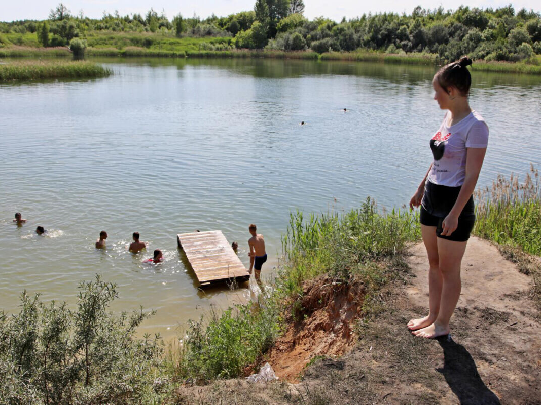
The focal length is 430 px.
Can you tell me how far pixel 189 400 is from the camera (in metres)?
3.67

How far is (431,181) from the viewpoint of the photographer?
3.94 meters

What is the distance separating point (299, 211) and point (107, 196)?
585 cm

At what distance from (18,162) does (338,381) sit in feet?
51.5

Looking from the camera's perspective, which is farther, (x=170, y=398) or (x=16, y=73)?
(x=16, y=73)

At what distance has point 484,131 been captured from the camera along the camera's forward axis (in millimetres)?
3479

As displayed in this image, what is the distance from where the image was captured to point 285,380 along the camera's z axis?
161 inches

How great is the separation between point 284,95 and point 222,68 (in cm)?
3053

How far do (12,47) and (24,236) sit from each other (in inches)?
3262

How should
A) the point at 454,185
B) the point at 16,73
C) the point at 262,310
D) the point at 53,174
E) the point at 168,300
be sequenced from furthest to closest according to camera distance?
1. the point at 16,73
2. the point at 53,174
3. the point at 168,300
4. the point at 262,310
5. the point at 454,185

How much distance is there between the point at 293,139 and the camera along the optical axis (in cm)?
2037

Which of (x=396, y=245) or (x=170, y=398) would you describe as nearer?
(x=170, y=398)

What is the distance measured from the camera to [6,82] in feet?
123

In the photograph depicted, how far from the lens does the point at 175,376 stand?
15.0 feet

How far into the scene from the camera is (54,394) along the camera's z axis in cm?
361

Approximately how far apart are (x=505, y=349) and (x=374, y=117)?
75.6ft

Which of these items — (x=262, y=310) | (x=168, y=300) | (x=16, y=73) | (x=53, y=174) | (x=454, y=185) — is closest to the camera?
(x=454, y=185)

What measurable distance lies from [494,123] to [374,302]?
22.3m

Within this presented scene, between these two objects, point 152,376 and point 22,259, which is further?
point 22,259

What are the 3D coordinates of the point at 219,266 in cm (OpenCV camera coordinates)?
(-108, 134, 893)

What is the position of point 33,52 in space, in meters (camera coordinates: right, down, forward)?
(-38.47, -24.42, 68.84)

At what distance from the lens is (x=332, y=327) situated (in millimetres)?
5073

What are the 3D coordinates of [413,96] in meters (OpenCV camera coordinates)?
(11.17, -8.27, 33.26)
